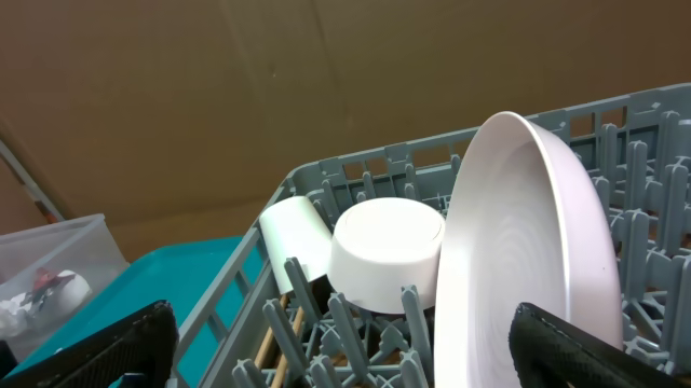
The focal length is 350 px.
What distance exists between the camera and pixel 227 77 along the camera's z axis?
604 mm

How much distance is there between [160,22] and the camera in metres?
0.581

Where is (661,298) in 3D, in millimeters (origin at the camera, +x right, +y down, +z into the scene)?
(236, 78, 257)

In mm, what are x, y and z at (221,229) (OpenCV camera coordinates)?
(-222, 67, 645)

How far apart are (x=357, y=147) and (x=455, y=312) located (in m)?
0.406

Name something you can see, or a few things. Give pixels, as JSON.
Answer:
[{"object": "plate", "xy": [529, 259]}]

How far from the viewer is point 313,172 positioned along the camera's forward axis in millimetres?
485

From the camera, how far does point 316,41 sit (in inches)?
21.41

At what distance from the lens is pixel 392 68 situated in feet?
1.774

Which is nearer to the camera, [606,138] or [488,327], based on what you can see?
[488,327]

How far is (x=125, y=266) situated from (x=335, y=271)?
0.458 meters

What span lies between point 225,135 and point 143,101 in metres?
0.173

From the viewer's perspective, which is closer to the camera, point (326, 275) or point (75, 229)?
point (326, 275)

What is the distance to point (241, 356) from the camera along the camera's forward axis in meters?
0.293

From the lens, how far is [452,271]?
257 mm

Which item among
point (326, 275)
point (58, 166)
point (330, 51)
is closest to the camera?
point (326, 275)

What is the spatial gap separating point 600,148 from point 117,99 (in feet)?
2.605

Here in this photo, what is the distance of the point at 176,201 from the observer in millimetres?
774
